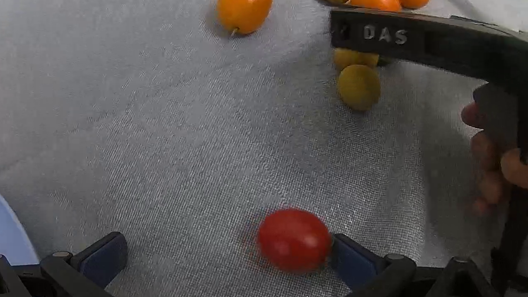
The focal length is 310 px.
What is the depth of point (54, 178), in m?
0.16
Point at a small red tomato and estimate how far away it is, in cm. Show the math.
Location: (292, 237)
Opposite edges: (257, 235), (331, 244)
Span in pixels = √((331 − 257)² + (244 − 235)²) = 75 px
Actual span ≈ 3.3 cm
Distance = focal length × actual span / span in pixels = 310 × 3.3 / 75 = 13.6 cm
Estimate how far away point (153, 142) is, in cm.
16.2
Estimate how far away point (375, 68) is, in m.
0.17
